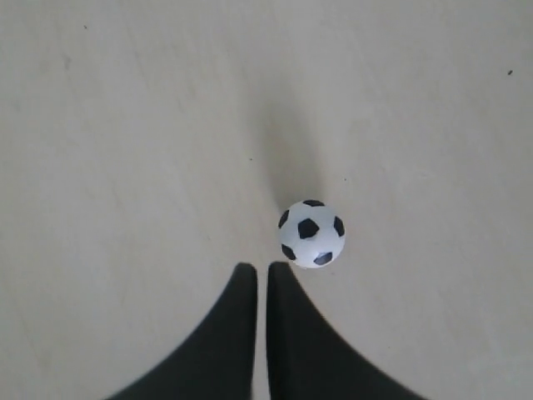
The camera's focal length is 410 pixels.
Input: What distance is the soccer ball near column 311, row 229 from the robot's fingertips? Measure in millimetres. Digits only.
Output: 81
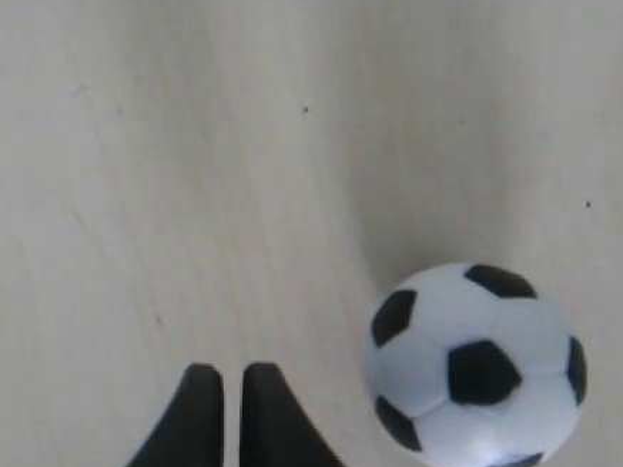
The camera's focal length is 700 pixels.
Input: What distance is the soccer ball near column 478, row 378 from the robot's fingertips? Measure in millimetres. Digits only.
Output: 41
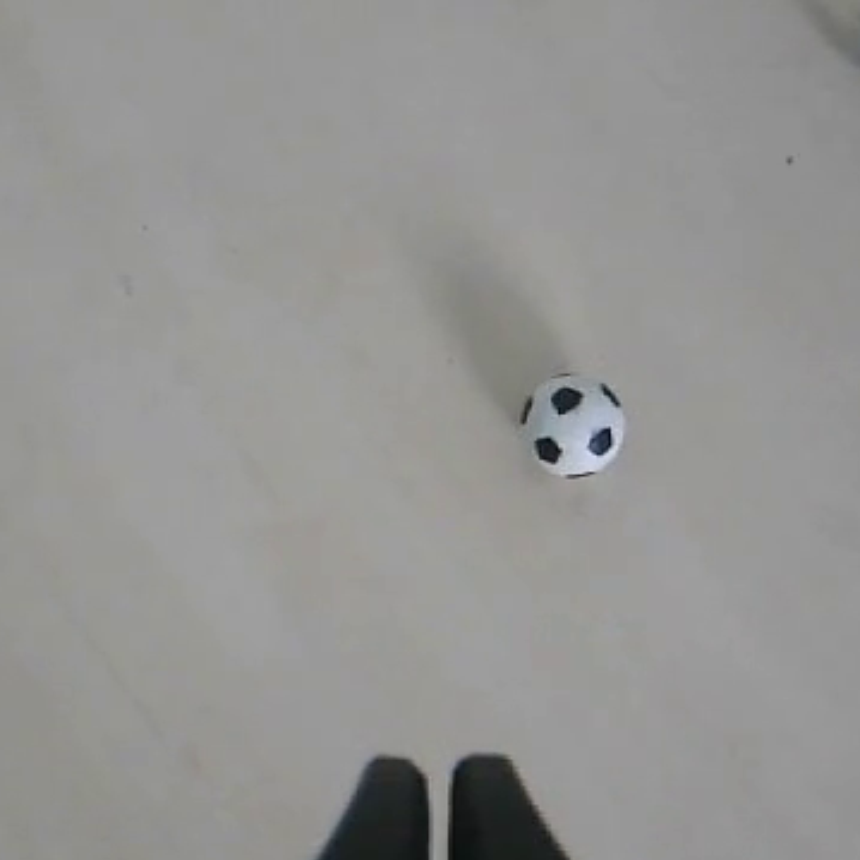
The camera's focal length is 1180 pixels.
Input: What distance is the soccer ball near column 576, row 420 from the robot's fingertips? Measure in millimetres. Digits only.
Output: 283
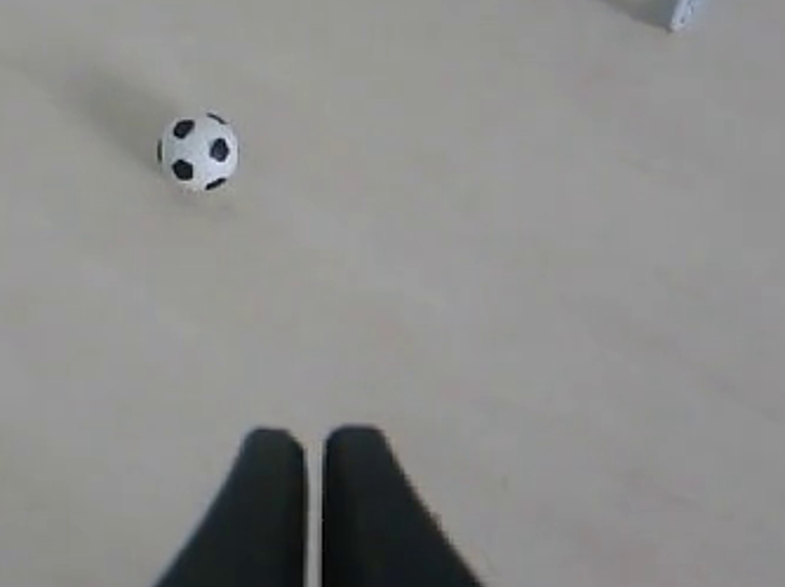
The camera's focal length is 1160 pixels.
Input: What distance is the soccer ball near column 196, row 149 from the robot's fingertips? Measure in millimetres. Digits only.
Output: 387
